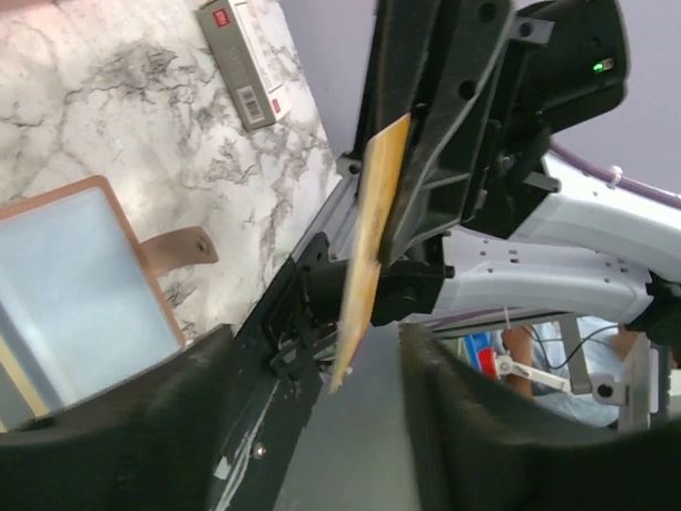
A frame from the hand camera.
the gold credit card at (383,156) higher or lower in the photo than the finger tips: Higher.
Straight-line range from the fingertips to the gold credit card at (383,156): 6.4cm.
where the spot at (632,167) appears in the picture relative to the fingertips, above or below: Above.
